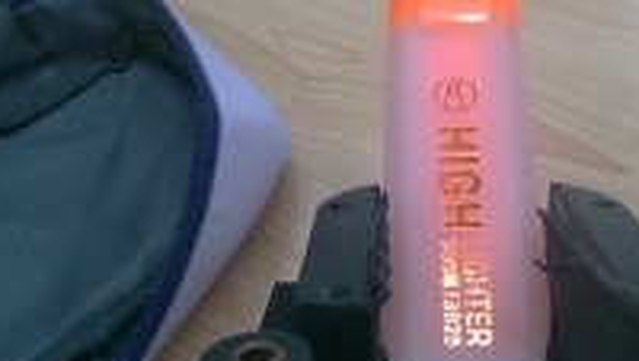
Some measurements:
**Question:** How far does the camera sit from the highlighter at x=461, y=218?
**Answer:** It's about 8.9 centimetres away.

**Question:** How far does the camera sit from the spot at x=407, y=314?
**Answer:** It's about 8.6 centimetres away.

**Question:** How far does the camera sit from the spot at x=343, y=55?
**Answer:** It's about 24.8 centimetres away.

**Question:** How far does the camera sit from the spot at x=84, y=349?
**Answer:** It's about 18.0 centimetres away.

